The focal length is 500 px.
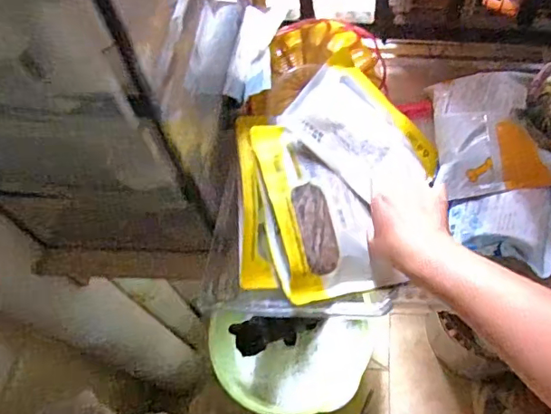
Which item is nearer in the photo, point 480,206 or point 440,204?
point 440,204

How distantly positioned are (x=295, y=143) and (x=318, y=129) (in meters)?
0.03

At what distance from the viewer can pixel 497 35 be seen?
704mm

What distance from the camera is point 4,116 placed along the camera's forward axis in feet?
1.55

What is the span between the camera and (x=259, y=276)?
0.56 m

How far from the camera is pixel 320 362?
129.6 centimetres

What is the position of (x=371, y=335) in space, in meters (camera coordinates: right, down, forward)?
(0.253, 0.329, 1.299)

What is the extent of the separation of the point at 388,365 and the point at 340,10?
3.039 feet

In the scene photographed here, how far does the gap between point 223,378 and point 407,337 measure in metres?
0.47

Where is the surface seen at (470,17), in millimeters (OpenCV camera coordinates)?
(295, -285, 702)

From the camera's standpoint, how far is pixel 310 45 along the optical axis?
2.205ft

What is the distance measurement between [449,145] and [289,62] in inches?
9.55

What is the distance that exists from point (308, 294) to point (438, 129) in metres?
0.29

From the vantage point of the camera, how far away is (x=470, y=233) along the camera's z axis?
0.56m

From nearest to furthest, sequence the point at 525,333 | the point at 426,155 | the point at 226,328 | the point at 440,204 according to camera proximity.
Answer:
the point at 525,333 < the point at 440,204 < the point at 426,155 < the point at 226,328

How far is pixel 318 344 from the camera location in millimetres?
1328

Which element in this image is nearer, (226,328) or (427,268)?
(427,268)

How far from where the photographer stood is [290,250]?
1.728ft

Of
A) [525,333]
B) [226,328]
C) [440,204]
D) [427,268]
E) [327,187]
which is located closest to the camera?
[525,333]

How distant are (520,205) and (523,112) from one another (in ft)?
0.42

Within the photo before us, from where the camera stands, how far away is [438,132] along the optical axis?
2.107ft

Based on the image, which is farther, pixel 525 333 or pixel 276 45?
pixel 276 45

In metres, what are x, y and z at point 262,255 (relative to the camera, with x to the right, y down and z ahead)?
(-0.010, 0.052, 0.566)
